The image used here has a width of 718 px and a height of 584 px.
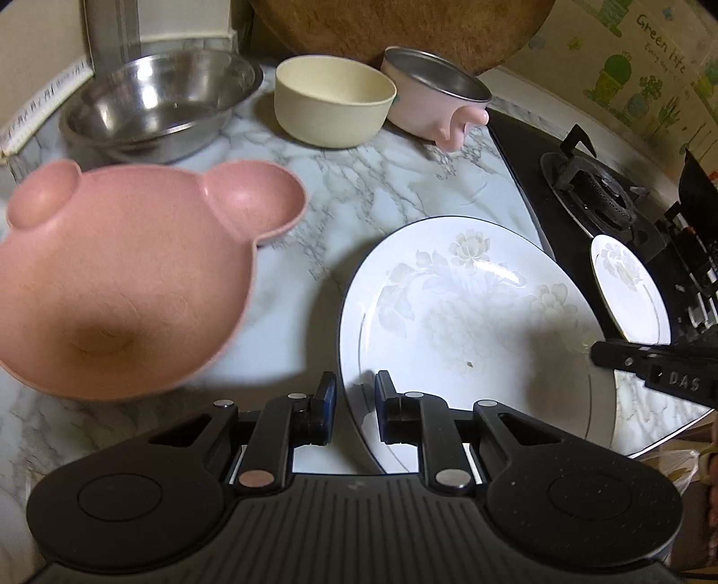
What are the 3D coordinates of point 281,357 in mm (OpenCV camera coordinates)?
(-41, 33, 183)

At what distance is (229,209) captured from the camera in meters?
0.21

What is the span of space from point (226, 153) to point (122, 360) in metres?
0.19

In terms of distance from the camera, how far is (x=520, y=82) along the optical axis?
46.6cm

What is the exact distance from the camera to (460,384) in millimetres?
190

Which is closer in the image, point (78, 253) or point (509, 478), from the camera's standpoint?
point (509, 478)

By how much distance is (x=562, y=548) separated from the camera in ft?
0.11

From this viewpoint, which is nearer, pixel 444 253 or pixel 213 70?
pixel 444 253

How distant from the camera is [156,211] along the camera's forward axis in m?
0.20

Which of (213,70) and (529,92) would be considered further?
(529,92)

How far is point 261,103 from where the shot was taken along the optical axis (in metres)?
0.31

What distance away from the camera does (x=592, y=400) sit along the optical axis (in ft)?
0.59

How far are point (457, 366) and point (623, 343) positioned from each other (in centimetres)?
12.8

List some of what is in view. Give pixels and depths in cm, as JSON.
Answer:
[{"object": "large floral plate", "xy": [470, 331], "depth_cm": 20.9}, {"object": "pink handled pot", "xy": [438, 94], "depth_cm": 26.5}, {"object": "cream bowl", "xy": [334, 105], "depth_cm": 23.4}, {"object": "steel bowl", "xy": [158, 103], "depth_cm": 25.8}, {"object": "pink bear-shaped dish", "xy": [121, 287], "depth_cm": 17.3}]

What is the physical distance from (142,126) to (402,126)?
270 millimetres

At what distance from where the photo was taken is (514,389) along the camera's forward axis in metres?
0.20

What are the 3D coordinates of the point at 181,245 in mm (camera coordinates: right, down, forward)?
(-112, -35, 196)

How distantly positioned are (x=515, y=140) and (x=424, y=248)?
33.2 centimetres
